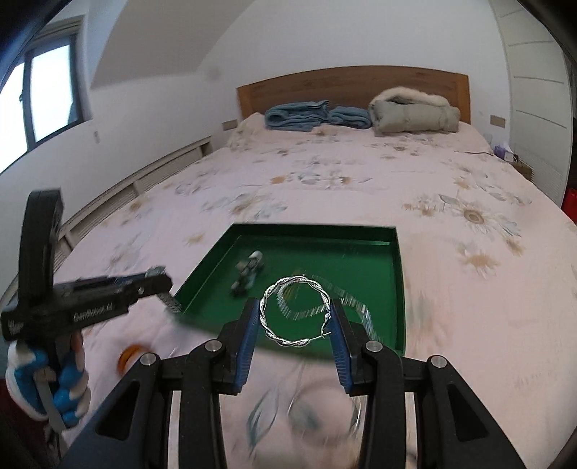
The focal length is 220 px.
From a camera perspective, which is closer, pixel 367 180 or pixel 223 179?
pixel 367 180

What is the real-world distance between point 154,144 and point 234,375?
188.1 centimetres

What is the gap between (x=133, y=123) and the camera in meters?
1.123

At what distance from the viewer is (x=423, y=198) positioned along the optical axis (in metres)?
0.452

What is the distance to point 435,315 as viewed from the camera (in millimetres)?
225

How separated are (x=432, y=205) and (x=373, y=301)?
30.3 centimetres

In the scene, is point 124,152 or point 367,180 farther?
point 124,152

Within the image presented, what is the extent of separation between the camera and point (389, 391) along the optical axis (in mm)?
50

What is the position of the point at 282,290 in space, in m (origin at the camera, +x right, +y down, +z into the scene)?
(-0.015, 0.062, 0.306)

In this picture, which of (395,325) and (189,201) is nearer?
(395,325)

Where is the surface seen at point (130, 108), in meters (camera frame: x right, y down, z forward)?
(-1.175, -0.995, 1.045)

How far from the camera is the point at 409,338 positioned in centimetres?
21.4

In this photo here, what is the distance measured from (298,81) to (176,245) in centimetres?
157.9

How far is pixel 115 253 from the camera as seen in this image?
51.0 centimetres

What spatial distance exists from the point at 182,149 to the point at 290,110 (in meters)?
1.036

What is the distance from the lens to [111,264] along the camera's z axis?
46.6 centimetres

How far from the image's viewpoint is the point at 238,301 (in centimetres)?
30.5
